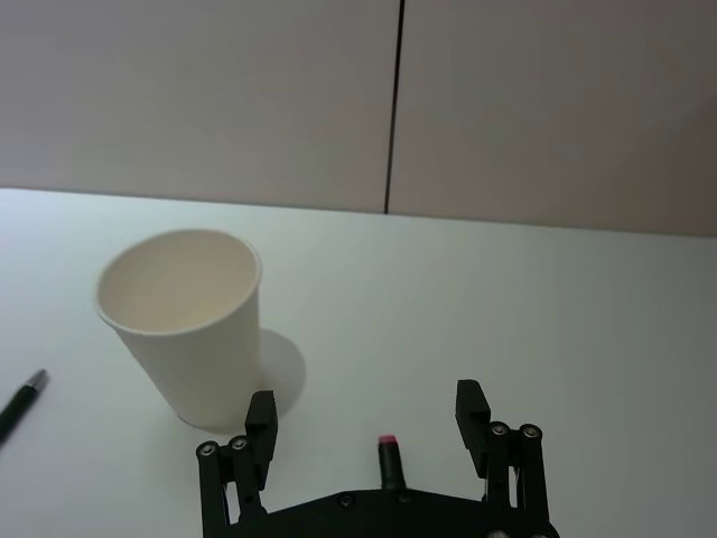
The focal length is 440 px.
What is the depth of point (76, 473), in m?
0.282
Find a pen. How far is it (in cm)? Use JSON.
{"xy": [28, 392], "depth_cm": 30.9}
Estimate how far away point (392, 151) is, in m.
0.438
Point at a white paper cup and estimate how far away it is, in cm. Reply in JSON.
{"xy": [177, 296], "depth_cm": 29.0}
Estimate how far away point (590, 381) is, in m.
0.337
